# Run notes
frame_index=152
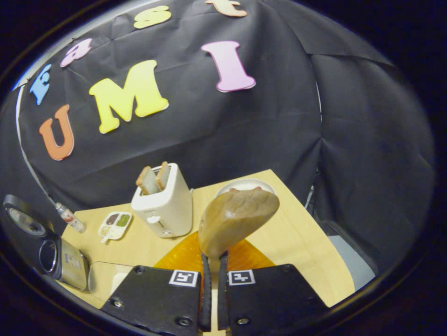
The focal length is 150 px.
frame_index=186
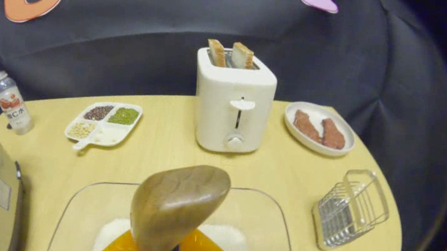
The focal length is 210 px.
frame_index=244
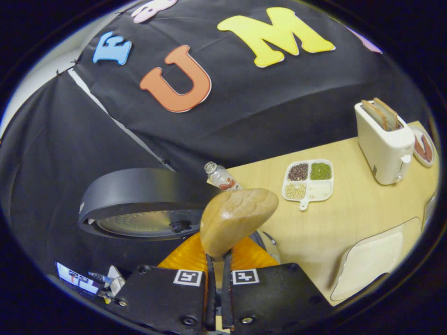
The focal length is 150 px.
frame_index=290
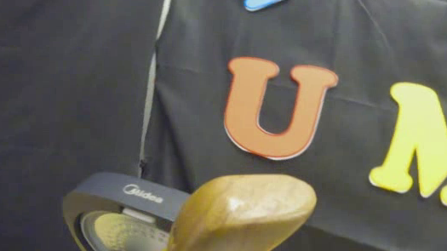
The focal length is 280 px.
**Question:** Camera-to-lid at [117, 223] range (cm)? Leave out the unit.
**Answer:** 27.2

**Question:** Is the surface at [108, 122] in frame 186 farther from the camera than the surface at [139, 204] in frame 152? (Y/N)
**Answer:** Y

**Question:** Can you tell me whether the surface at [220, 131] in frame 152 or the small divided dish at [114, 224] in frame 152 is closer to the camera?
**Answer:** small divided dish at [114, 224] in frame 152

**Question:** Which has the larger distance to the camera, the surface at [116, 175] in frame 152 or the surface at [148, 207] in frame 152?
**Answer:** surface at [116, 175] in frame 152

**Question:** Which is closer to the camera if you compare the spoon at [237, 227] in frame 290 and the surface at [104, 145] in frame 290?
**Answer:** spoon at [237, 227] in frame 290

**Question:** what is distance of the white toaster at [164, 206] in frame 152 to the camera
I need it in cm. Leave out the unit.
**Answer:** 33.1

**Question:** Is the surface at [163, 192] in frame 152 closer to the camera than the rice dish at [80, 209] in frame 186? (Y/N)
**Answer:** N

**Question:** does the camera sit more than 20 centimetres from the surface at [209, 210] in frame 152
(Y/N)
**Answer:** N

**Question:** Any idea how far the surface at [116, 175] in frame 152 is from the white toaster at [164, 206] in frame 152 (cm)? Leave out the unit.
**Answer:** 48.7

